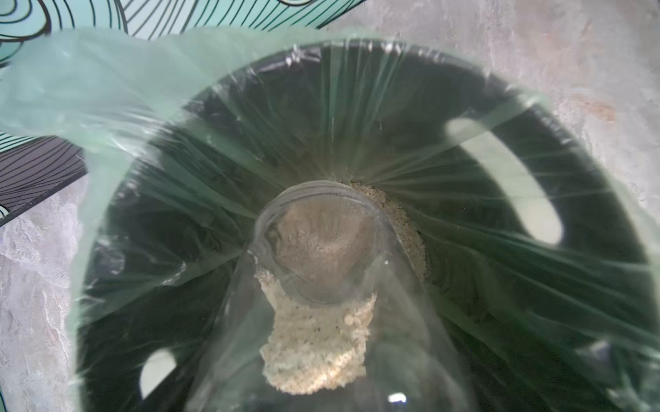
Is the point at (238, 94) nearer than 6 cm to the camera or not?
nope
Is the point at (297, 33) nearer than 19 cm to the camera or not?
yep
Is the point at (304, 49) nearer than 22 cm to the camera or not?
yep
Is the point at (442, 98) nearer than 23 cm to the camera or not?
yep
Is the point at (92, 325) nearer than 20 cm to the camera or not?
yep
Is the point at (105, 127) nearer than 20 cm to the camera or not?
yep
